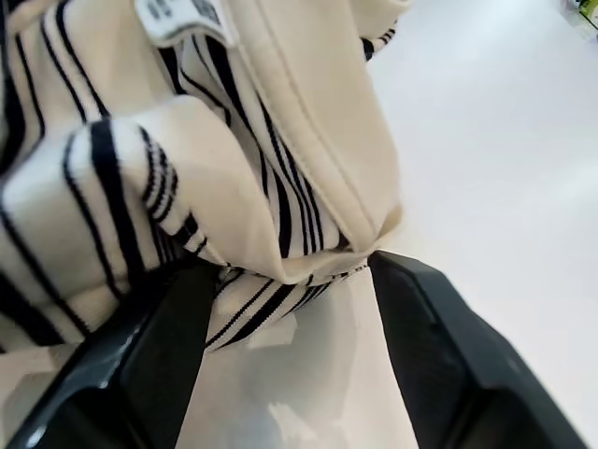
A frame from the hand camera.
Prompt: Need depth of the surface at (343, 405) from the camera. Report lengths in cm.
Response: 11.2 centimeters

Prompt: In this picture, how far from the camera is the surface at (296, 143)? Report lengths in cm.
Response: 7.4 centimeters

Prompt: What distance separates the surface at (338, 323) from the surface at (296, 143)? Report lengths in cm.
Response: 8.3 centimeters

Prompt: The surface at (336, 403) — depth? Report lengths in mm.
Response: 112 millimeters

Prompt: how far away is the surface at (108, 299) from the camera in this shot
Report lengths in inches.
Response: 2.8 inches

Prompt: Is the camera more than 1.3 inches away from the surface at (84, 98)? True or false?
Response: True

